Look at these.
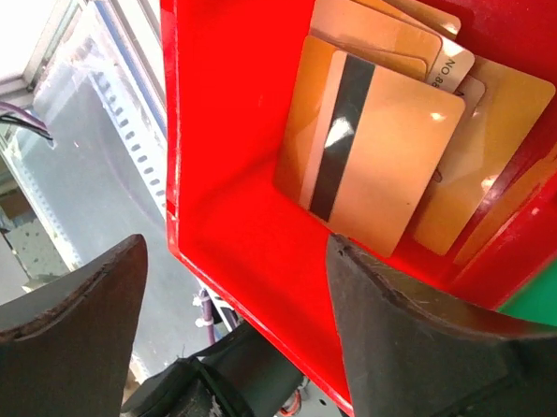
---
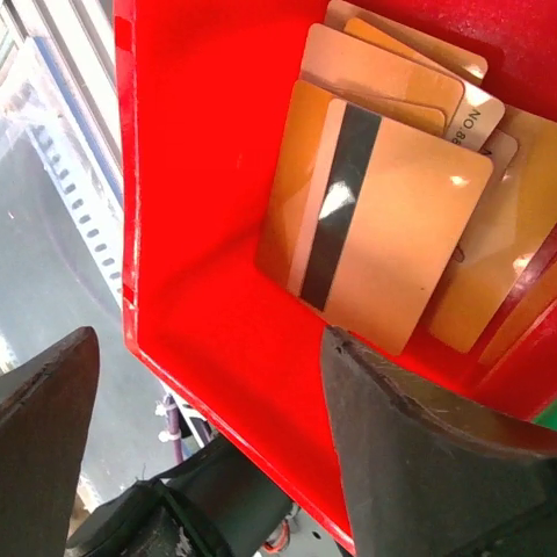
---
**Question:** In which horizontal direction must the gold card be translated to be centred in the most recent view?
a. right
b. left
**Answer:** b

